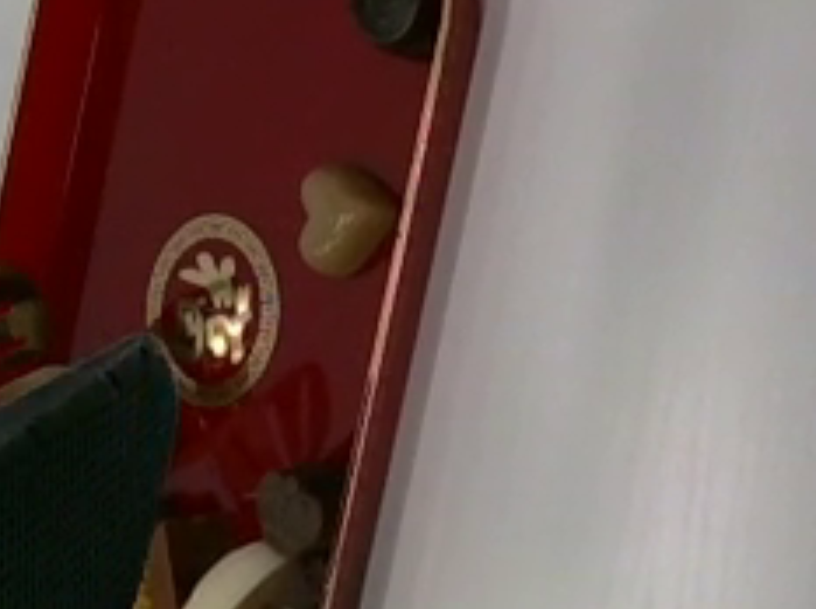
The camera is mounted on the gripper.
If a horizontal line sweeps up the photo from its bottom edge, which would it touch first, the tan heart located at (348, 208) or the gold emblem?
the gold emblem

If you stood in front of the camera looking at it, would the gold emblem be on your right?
yes

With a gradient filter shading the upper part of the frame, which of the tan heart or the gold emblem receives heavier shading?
the tan heart

